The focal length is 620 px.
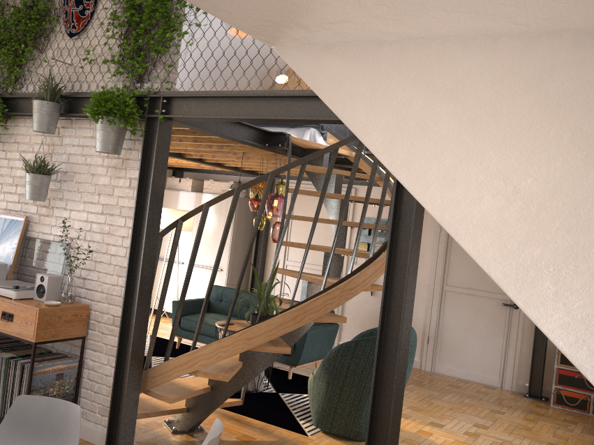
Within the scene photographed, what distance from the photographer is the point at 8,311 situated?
14.3ft

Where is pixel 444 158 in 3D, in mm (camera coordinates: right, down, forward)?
(325, -140, 1349)

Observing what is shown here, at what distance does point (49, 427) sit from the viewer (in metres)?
2.69

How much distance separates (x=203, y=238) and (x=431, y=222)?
3.44 m

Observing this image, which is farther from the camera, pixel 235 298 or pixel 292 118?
pixel 235 298

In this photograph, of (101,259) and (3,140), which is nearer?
(101,259)

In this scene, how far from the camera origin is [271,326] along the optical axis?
13.7ft

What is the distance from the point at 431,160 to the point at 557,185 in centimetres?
27

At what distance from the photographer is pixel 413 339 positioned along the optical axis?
17.0 feet

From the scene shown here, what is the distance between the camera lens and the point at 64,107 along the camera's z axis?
15.9 ft

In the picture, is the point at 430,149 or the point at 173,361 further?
the point at 173,361

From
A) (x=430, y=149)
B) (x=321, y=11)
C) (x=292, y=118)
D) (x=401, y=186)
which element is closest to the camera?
(x=321, y=11)

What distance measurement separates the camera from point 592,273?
3.89 feet

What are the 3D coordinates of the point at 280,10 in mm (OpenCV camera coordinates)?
(-36, -452, 1305)

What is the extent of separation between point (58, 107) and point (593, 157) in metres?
4.32

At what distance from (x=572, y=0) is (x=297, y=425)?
4811mm

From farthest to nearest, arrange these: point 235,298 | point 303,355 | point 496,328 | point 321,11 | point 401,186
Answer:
1. point 496,328
2. point 303,355
3. point 235,298
4. point 401,186
5. point 321,11

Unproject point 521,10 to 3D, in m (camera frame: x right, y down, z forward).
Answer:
(0.42, -0.40, 1.15)

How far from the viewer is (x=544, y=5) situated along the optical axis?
1.11 m

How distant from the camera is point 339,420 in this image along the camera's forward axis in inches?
201

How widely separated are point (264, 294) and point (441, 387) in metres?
3.89

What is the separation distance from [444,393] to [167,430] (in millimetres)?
3459

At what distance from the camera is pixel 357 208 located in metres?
8.76
